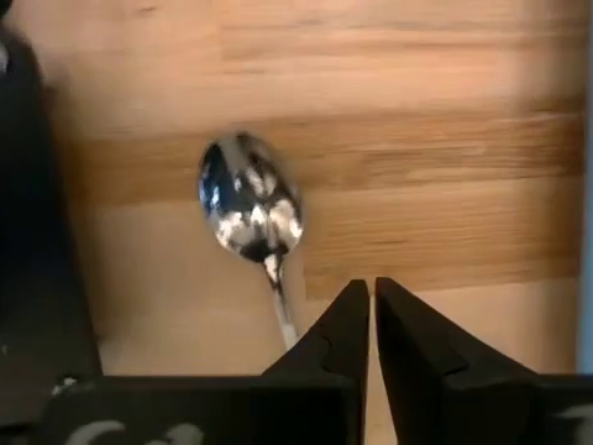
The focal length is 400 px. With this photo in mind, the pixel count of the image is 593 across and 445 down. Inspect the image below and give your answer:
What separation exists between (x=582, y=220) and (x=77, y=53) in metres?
0.19

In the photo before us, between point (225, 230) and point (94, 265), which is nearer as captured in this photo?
point (225, 230)

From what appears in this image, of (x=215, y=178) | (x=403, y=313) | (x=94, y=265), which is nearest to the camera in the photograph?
(x=403, y=313)

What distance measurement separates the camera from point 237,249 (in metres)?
0.13

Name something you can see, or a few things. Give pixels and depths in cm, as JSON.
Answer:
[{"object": "spoon", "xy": [251, 214], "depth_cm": 12.6}]

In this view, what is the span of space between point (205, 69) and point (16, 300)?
0.10 metres

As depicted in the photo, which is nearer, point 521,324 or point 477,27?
point 477,27

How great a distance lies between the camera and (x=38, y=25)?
0.13 meters

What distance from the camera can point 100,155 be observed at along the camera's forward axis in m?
0.14

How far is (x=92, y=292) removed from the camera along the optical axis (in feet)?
0.50

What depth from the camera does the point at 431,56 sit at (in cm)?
13.8

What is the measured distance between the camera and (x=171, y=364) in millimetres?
158

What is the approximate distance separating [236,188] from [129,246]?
0.05 metres

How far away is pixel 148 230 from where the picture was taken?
0.15 m

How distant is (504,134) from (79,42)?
149mm

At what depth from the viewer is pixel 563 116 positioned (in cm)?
14.2

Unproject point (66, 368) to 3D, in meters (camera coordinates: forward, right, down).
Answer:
(0.139, -0.076, 0.049)

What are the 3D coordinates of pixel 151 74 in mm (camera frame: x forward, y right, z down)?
(136, -47, -49)
